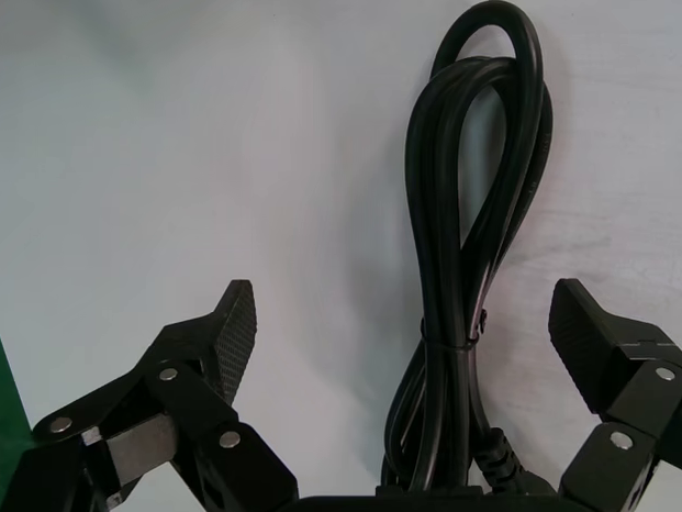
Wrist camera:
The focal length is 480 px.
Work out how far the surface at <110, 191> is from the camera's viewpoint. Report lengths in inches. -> I'd estimate 9.3 in.
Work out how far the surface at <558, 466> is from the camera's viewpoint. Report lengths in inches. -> I'd estimate 7.5 in.
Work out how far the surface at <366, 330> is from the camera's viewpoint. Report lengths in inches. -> I'd estimate 8.1 in.
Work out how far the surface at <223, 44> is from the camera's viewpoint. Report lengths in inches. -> I'd estimate 7.3 in.
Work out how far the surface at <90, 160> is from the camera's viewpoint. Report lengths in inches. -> I'd estimate 9.2 in.
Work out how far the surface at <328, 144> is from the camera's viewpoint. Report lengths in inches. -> I'd estimate 7.2 in.
